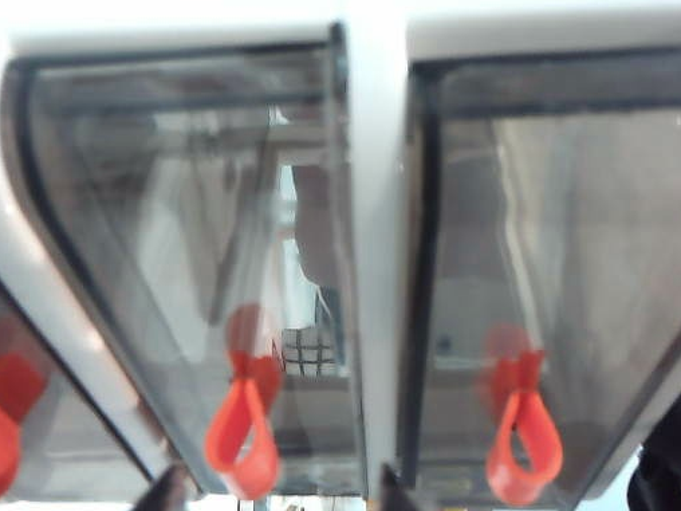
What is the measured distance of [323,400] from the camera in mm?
116

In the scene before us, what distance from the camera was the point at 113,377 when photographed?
108 millimetres

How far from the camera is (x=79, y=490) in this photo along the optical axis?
0.496 ft

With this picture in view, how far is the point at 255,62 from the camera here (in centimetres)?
6.7

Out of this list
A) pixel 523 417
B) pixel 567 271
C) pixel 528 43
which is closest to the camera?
pixel 528 43

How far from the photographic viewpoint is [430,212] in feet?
0.254

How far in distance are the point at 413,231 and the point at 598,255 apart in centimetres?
2.7

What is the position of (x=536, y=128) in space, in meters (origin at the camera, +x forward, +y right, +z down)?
(0.069, 0.022, -0.014)

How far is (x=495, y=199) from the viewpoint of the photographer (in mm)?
76

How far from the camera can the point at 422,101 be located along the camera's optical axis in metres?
0.067

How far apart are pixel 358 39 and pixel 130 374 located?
7.4 cm

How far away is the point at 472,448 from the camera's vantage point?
12.7cm

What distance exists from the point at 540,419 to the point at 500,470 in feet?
0.037

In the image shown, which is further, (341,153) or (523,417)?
(523,417)

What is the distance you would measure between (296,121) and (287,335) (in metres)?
0.042

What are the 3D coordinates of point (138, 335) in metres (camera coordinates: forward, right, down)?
(0.100, -0.033, 0.013)

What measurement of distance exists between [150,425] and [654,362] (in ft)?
0.313

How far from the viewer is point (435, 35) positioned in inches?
2.54

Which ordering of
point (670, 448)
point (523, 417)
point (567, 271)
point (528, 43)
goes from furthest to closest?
1. point (670, 448)
2. point (523, 417)
3. point (567, 271)
4. point (528, 43)

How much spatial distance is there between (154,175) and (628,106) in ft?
0.184

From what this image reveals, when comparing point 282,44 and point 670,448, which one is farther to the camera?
point 670,448

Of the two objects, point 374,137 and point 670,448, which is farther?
point 670,448

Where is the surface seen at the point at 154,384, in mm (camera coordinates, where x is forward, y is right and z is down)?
(112, -34, 24)
